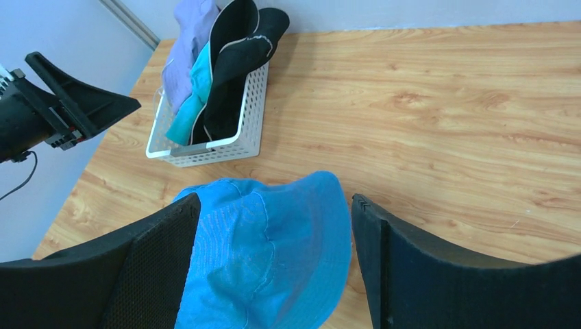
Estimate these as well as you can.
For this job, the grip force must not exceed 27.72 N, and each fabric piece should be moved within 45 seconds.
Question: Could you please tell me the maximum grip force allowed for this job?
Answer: 27.72 N

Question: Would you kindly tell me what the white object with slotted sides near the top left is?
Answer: It is a white plastic basket with pieces of fabric in it.

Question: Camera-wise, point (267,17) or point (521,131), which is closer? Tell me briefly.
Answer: Closer: point (521,131)

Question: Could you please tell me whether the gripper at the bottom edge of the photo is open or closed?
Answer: The gripper is open, with its two fingers well apart.

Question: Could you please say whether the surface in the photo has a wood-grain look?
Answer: Yes, it does.

